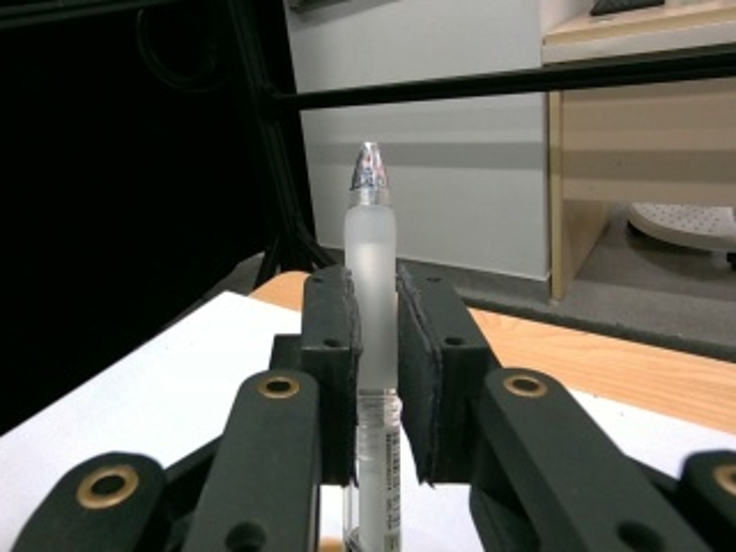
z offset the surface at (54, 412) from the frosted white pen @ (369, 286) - 336mm.
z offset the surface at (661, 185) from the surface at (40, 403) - 206mm.
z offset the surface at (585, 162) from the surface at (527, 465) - 1229mm.
